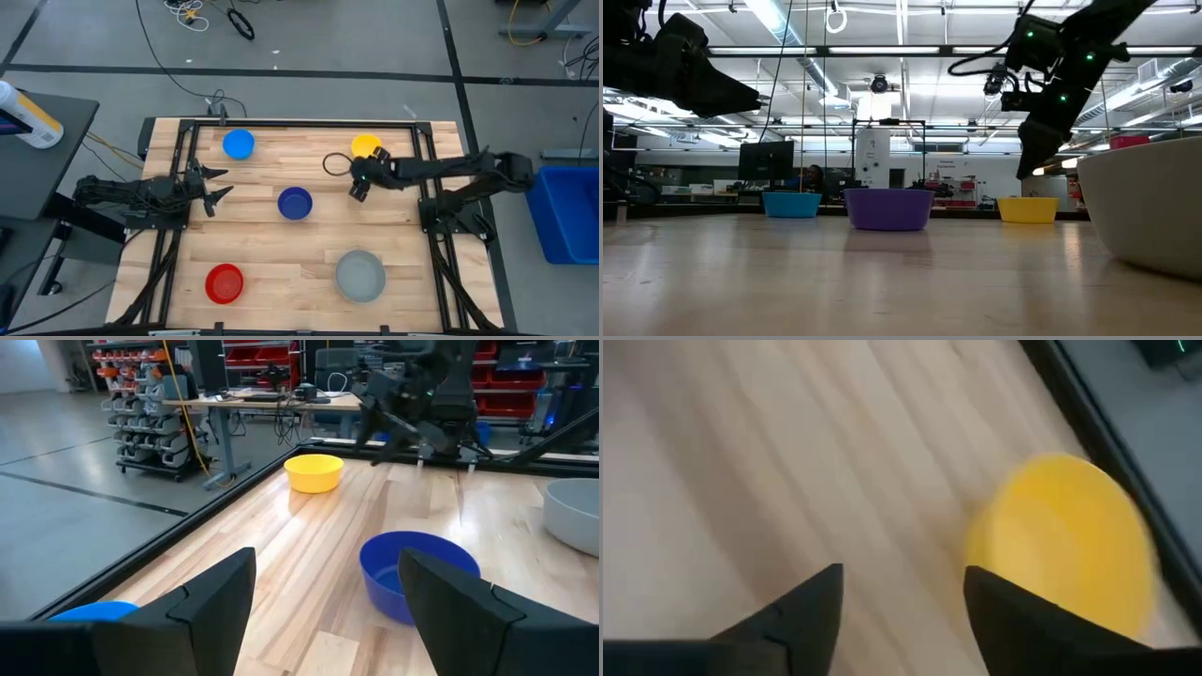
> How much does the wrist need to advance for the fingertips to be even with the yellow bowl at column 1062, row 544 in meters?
It's 0.11 meters.
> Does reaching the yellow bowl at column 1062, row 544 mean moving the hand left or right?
That's right.
